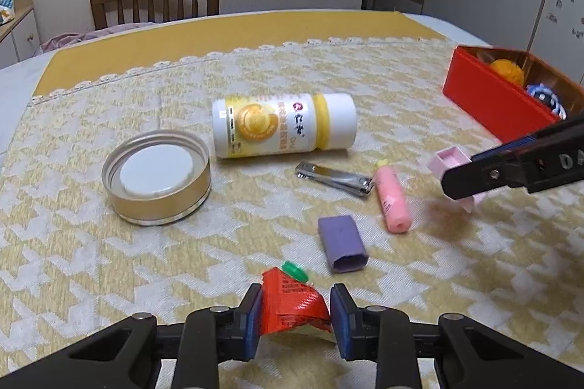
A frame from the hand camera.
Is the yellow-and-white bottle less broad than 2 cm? No
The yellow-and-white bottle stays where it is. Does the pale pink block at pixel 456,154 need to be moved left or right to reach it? Left
